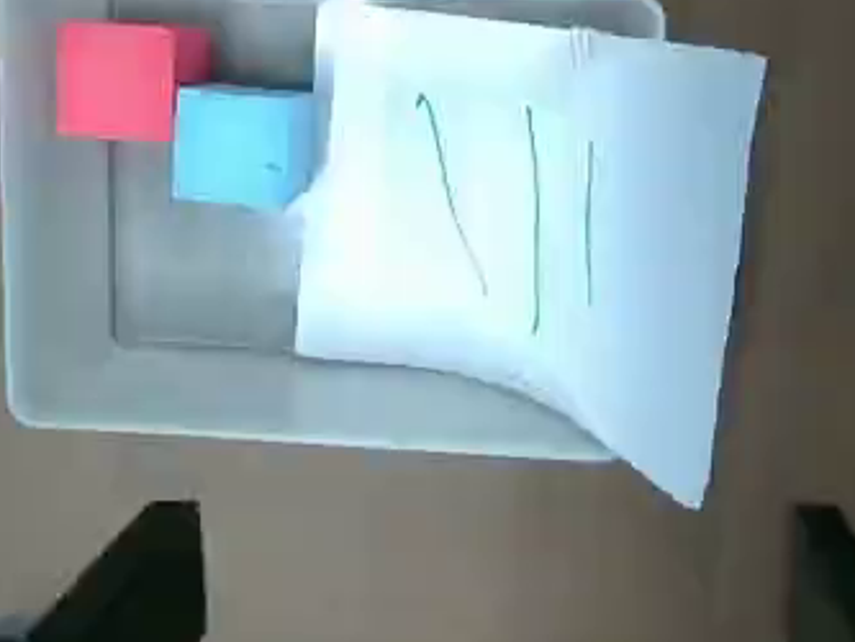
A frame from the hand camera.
offset to the red cube located at (116, 78), gripper frame	226 mm left, 66 mm up, 370 mm forward
horizontal and vertical end effector correction for the blue cube located at (240, 145)	165 mm left, 30 mm up
the blue cube located at (240, 145) forward separation from the jaw tips along the gripper's pointing direction	376 mm
